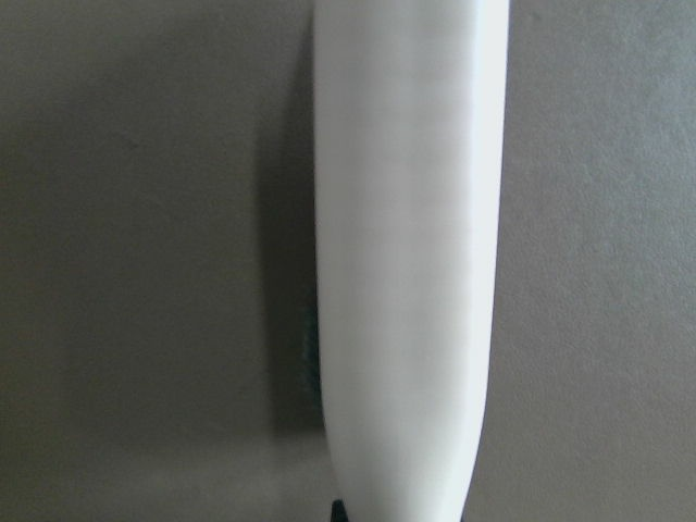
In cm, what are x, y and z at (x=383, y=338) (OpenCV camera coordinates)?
(0.8, 1.9, 11.8)

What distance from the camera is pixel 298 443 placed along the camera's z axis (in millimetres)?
170

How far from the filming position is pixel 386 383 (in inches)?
4.65

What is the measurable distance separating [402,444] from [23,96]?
0.16 meters

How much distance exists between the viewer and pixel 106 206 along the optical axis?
163 mm

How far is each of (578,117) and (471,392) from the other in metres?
0.10

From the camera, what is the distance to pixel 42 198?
16.2cm

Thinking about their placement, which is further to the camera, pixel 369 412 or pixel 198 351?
pixel 198 351

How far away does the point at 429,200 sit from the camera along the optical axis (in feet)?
0.38

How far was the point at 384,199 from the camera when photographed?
0.12 m

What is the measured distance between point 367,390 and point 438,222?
1.70 inches

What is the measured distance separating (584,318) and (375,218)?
97 mm

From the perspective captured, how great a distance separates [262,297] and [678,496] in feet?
0.53

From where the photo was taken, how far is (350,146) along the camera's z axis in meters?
0.12

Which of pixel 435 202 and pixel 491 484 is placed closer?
pixel 435 202

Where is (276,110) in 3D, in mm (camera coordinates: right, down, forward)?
(-24, -48, 163)

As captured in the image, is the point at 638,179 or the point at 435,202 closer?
the point at 435,202

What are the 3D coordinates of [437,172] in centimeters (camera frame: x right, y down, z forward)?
(2.0, -2.0, 11.5)

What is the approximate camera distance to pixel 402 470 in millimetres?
118

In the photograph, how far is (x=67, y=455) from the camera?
0.17m

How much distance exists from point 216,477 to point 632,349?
0.487 ft
